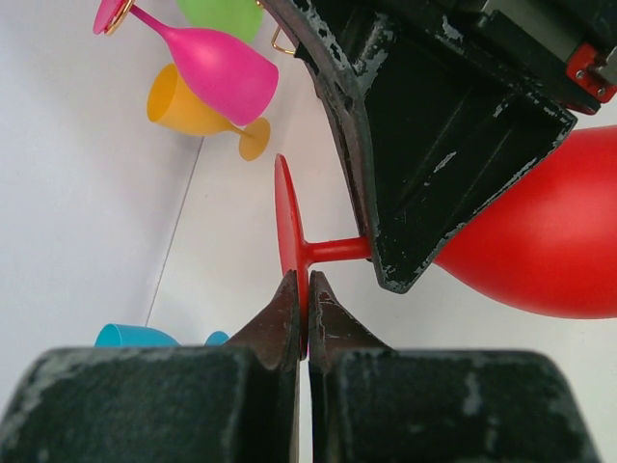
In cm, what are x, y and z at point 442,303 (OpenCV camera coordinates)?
(12.8, 7.0, 36.7)

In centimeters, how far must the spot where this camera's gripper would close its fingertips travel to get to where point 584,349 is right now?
26.6

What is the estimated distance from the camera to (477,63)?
87mm

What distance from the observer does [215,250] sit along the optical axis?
628 mm

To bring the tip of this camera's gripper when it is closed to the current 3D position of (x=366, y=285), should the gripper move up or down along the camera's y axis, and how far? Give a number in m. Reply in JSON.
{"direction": "down", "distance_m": 0.041}

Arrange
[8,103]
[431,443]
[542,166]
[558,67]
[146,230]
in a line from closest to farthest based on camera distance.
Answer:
[431,443] → [558,67] → [542,166] → [8,103] → [146,230]

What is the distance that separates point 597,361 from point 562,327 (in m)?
0.031

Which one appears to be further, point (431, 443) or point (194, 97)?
point (194, 97)

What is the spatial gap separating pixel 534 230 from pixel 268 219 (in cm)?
45.2

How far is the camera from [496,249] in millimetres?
134

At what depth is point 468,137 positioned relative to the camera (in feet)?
0.354

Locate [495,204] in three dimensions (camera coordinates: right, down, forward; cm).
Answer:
(6.4, -1.0, 13.0)

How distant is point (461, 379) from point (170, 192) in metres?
0.767

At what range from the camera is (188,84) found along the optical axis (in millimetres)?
394

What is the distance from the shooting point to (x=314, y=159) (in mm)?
521

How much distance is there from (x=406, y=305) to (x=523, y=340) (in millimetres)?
111

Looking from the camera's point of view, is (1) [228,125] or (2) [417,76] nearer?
(2) [417,76]

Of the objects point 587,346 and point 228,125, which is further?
point 228,125

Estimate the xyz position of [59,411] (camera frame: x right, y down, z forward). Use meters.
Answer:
(-0.021, 0.015, 0.031)

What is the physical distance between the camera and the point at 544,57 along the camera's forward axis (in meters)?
0.087

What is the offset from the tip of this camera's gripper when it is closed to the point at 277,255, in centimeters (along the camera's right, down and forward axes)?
(-4.6, 1.4, 38.0)

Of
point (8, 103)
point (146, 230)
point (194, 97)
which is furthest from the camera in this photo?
point (146, 230)

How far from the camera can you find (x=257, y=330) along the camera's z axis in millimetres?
87

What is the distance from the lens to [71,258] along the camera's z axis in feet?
2.079

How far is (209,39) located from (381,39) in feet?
1.126

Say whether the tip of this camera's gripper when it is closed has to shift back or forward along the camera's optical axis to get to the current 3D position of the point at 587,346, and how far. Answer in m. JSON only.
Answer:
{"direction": "forward", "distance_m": 0.138}

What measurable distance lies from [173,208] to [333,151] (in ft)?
1.298
